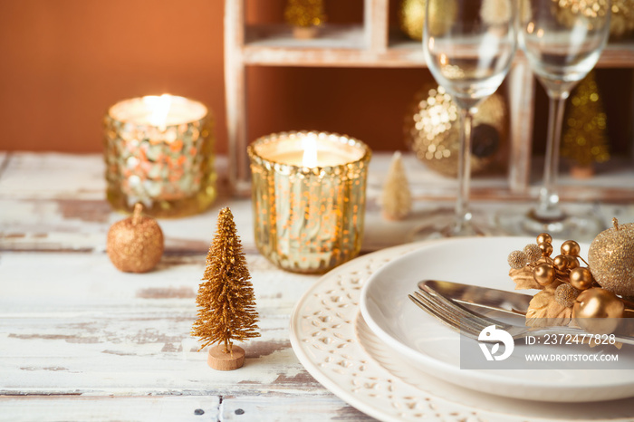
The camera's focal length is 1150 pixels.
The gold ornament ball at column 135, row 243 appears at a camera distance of 75.4 cm.
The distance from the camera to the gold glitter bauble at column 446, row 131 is 91.4 cm.
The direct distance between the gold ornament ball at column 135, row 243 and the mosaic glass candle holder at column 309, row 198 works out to 11.8 cm.
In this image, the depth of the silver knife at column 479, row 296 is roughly 67.7 cm.
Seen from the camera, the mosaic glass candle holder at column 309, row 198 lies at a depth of 74.7 cm.
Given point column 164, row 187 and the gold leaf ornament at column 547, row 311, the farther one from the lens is point column 164, row 187.
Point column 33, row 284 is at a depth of 75.2 cm.
